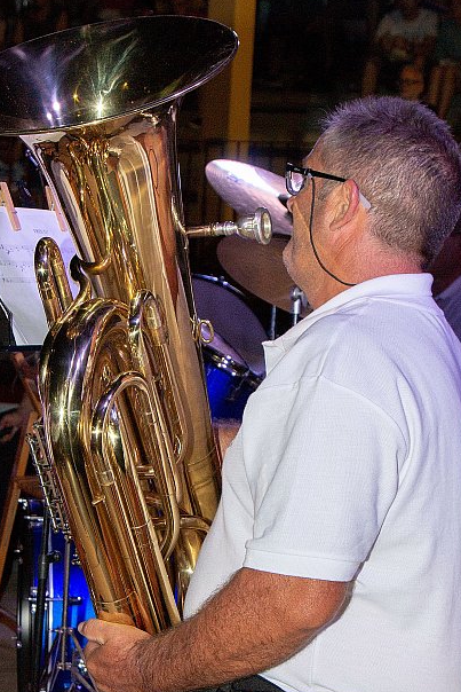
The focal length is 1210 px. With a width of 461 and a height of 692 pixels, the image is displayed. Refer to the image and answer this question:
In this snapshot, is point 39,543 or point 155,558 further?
point 39,543

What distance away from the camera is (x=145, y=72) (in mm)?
2116

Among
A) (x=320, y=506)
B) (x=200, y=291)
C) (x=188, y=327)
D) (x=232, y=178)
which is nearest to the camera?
(x=320, y=506)

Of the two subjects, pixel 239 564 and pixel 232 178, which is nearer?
pixel 239 564

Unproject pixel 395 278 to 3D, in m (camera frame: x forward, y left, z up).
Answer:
(1.77, -0.24, 0.10)

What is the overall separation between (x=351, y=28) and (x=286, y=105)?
2.04 ft

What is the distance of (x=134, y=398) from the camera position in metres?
1.98

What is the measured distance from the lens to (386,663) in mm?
1660

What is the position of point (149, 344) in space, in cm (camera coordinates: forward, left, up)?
(204, 14, 0)

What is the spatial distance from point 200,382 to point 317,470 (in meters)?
0.70

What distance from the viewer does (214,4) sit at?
769 cm

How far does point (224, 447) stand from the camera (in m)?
2.29

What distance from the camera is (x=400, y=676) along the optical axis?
1.66m

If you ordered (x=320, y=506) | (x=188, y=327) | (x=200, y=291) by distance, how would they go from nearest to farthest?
(x=320, y=506)
(x=188, y=327)
(x=200, y=291)

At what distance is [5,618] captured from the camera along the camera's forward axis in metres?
4.43

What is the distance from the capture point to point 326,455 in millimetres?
1559

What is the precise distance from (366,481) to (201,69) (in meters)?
0.86

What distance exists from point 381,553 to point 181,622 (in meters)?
0.30

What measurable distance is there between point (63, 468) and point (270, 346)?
0.36m

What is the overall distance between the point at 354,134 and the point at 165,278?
51cm

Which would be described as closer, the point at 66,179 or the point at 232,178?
the point at 66,179

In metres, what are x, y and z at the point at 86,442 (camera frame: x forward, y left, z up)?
(1.77, 0.21, -0.14)

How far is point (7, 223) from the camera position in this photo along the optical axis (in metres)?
2.78
